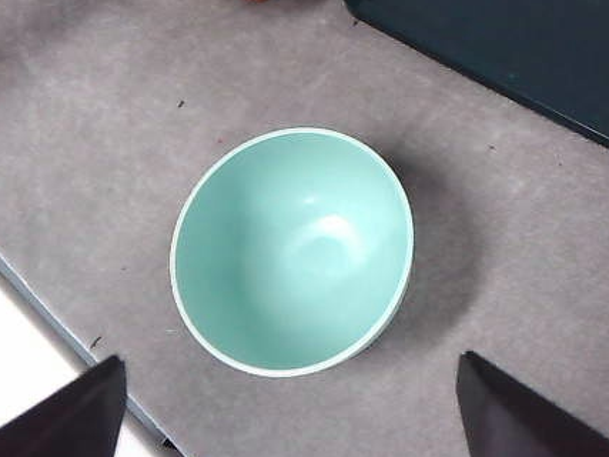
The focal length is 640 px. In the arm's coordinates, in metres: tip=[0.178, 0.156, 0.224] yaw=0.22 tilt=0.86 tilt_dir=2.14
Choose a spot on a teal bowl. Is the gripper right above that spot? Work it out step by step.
Teal bowl: at (290, 262)
Where the gripper would land: (453, 455)
Gap right in the image ≈ -0.075 m
Gap up in the image ≈ 0.099 m
Image right, in the arm's axes = (cos(yaw), sin(yaw)) = (cos(0.22), sin(0.22)) = (0.976, 0.218)
Image up, in the arm's axes = (-sin(yaw), cos(yaw)) = (-0.218, 0.976)
Move = gap right · image right + gap up · image up = -0.075 · (0.976, 0.218) + 0.099 · (-0.218, 0.976) = (-0.095, 0.080) m
Goal = tip + move = (0.178, 0.156) + (-0.095, 0.080) = (0.083, 0.236) m
Length of the move = √((-0.095)² + 0.080²) = 0.124 m
Lined up (within 0.02 m)? 0.124 ≥ 0.02, so no
